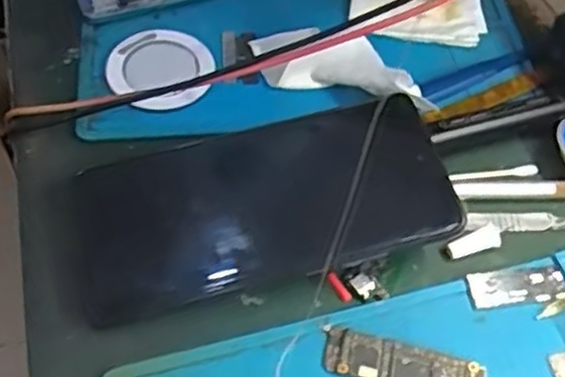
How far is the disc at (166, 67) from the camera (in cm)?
38.4
